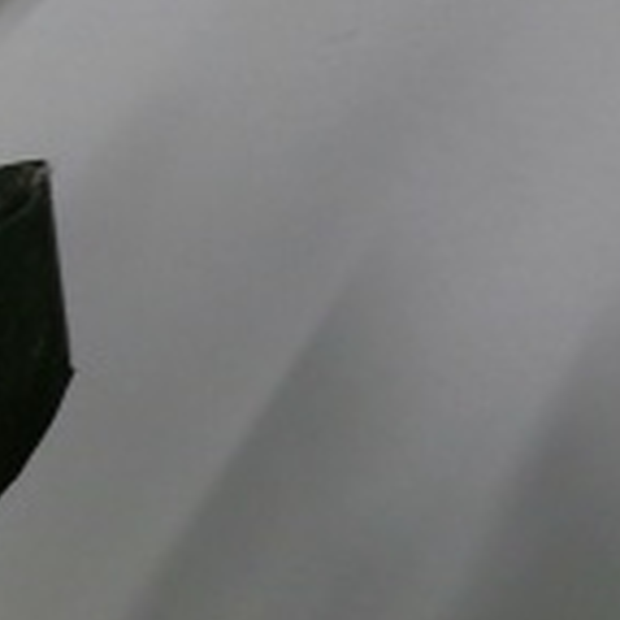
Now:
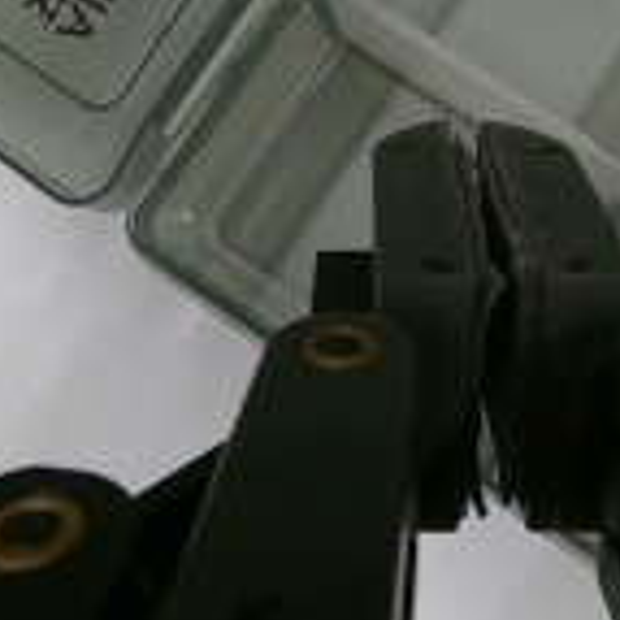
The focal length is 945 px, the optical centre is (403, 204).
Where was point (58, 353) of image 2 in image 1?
out of view
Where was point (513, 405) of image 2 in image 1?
on the gripper
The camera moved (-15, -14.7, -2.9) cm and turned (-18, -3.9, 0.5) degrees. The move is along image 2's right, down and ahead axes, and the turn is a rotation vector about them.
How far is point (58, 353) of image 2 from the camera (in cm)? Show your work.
In image 1: out of view, so can't triangulate
Depth ≈ 17.8 cm
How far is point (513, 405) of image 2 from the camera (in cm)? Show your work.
In image 1: it moves with the camera, so can't triangulate
Depth ≈ 8.5 cm
